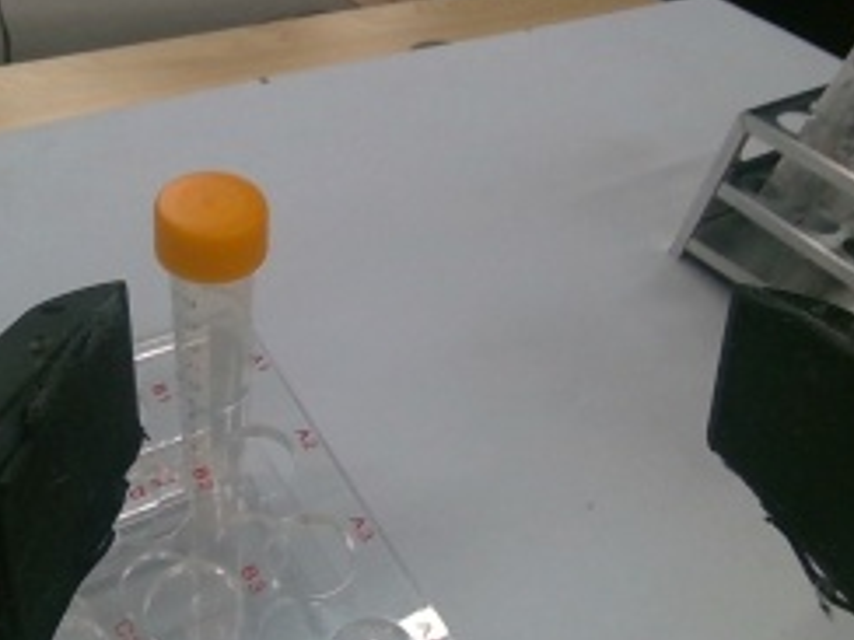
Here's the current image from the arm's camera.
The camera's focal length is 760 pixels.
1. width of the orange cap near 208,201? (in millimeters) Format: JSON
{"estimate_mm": 20}
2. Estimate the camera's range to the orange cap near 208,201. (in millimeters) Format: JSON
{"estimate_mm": 140}
